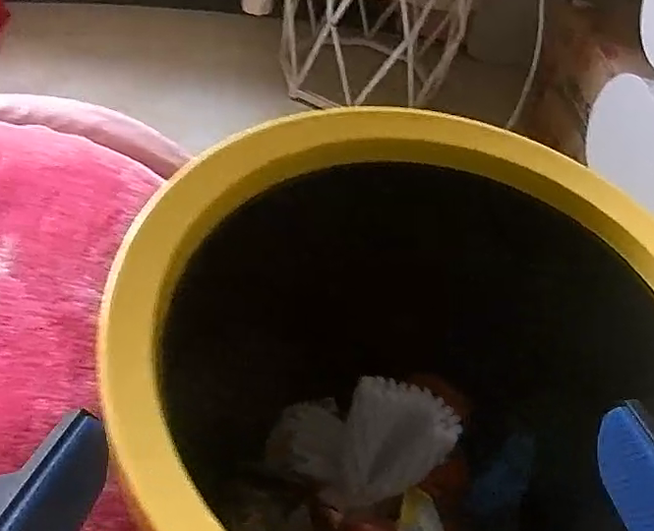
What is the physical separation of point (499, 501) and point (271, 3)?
1065 millimetres

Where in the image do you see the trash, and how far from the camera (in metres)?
[395,512], 0.324 metres

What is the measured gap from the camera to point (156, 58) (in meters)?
1.234

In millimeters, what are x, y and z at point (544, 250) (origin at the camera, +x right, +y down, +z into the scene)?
(114, -8, 306)

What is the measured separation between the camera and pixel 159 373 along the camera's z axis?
18.8 cm

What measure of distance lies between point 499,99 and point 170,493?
4.365ft

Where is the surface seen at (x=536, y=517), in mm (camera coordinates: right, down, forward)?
(123, 150, 323)

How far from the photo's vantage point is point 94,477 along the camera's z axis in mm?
102

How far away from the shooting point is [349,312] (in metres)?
0.330

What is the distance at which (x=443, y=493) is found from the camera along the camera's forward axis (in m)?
0.345

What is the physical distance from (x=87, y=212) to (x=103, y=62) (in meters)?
1.098

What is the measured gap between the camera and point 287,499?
1.068 ft

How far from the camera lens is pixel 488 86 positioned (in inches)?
53.37

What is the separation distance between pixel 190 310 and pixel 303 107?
3.297ft

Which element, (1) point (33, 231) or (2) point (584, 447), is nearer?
(1) point (33, 231)

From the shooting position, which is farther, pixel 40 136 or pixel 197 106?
pixel 197 106

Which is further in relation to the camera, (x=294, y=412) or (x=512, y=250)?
(x=294, y=412)

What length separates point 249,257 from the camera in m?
0.266
